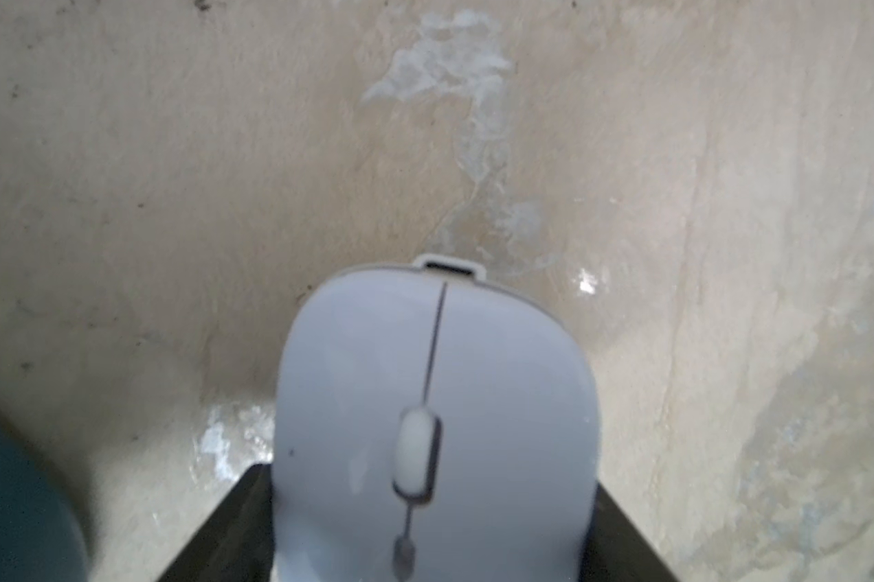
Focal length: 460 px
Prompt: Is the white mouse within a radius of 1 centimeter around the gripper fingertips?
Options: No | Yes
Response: No

